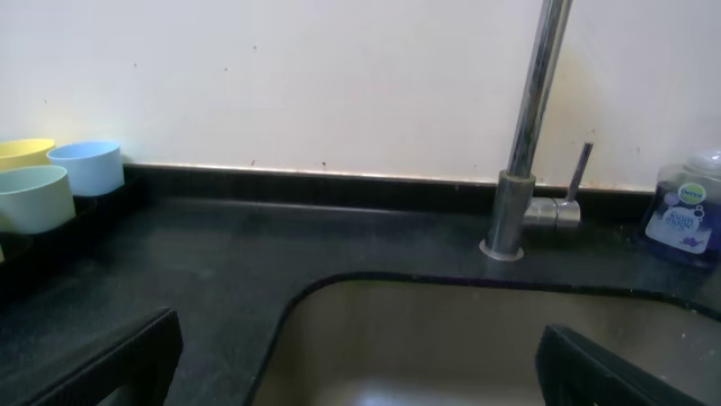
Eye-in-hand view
1. Give the distance from the end effector fingertips to the tap. A rough figure will do. Say it as you would aloud.
three hundred forty-eight millimetres
2. Determine whether the white cup located at (36, 196) is positioned to the right of the gripper in the frame. (yes/no)
no
3. If the hand keeps moving straight where it points, how far until the fingertips are level with the white cup located at (36, 196)? A rough figure will do. Say it as you would aloud.
two hundred fifty-one millimetres
